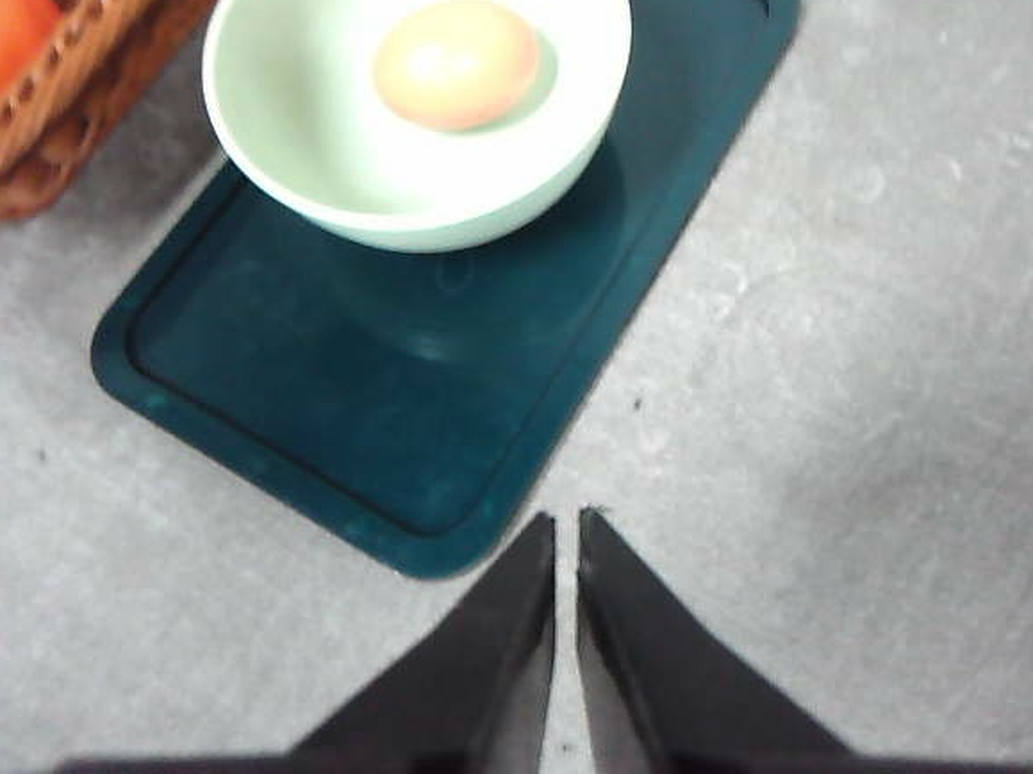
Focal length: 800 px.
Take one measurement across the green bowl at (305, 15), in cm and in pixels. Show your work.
Physical span ≈ 12.8 cm
Edge pixels: (204, 84), (621, 84)
Apparent span = 621 − 204 = 417 px
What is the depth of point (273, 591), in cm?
26.0
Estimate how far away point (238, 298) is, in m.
0.29
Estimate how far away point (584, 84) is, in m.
0.27
